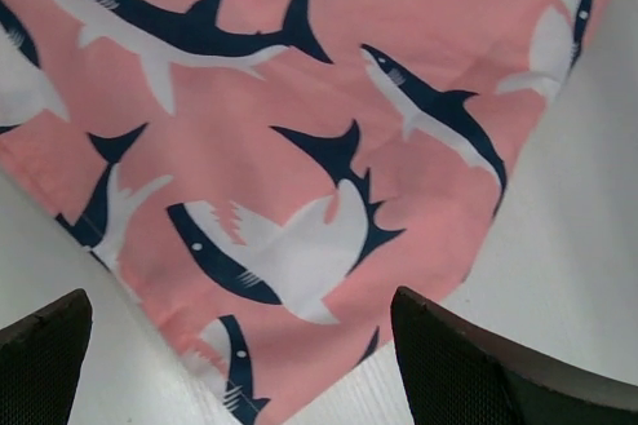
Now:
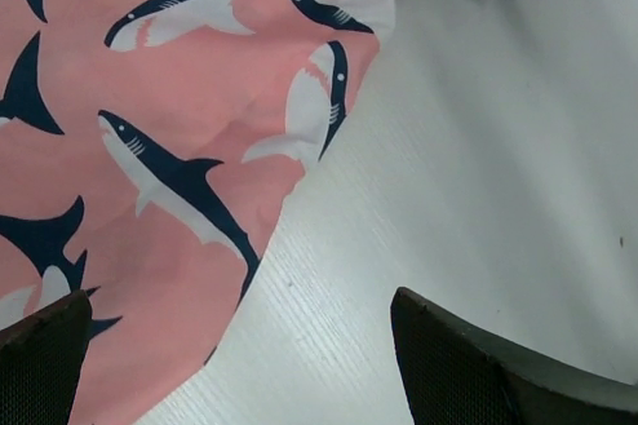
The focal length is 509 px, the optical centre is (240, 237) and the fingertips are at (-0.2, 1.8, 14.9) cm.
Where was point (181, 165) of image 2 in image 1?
[438, 96]
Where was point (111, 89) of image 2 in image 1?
[373, 25]
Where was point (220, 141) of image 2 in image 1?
[471, 75]
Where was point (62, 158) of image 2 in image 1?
[335, 84]
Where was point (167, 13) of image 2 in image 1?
out of view
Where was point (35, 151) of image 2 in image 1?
[313, 77]
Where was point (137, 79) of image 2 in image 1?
[396, 17]
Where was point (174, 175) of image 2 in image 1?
[433, 104]
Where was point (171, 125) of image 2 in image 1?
[426, 60]
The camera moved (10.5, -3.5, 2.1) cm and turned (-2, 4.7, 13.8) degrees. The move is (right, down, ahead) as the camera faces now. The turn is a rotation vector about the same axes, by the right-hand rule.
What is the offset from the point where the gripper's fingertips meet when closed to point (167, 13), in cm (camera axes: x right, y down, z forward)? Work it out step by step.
Match in image 1: out of view, so can't triangulate
Estimated depth ≈ 27.2 cm
Right of the camera = (x - centre x) × depth / focal length = (167 - 240) × 27.2 / 509 = -3.9 cm
Down from the camera = (y - centre y) × depth / focal length = (13 - 237) × 27.2 / 509 = -12.0 cm
From the fingertips = (right, down, depth) - fingertips = (-3.9, -12.0, 27.2) - (-0.2, 1.8, 14.9) = (-3.7, -13.8, 12.3) cm
If I closed now, would that point be between the fingertips? no
